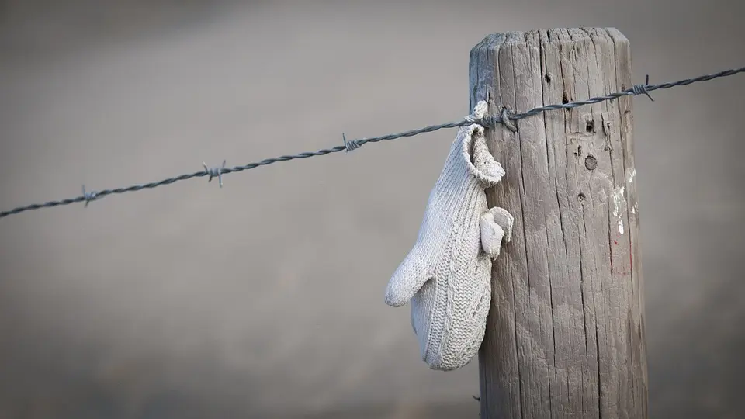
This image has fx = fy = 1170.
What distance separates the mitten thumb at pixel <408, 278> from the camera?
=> About 96.8 centimeters from the camera.
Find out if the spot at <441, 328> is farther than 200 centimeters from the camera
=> no
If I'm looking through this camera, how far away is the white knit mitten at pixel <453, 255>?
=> Looks like 96.5 centimeters.
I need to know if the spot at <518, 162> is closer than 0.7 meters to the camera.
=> no
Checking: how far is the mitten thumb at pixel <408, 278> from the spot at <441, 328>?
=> Estimated: 5.0 centimeters.
